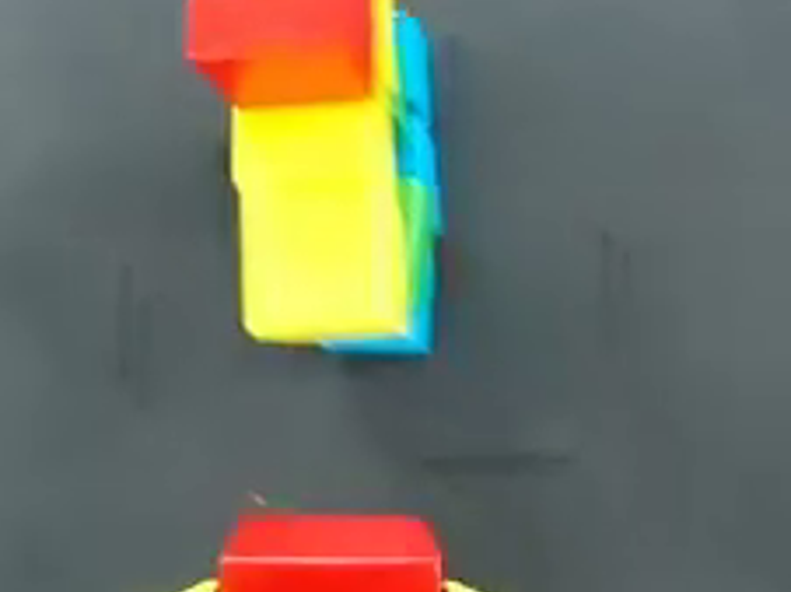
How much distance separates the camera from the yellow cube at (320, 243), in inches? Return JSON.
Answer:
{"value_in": 5.9}
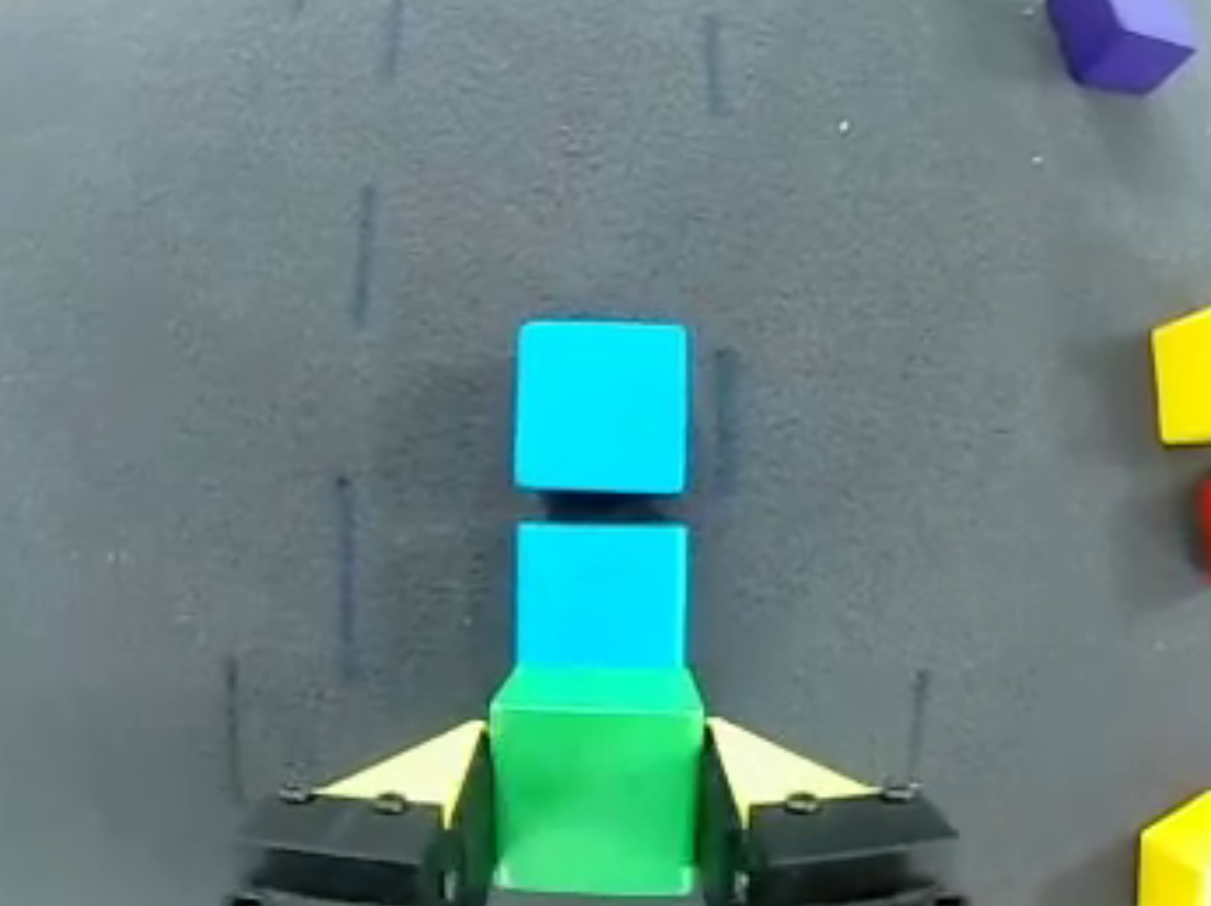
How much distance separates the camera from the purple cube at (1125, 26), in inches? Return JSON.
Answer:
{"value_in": 5.0}
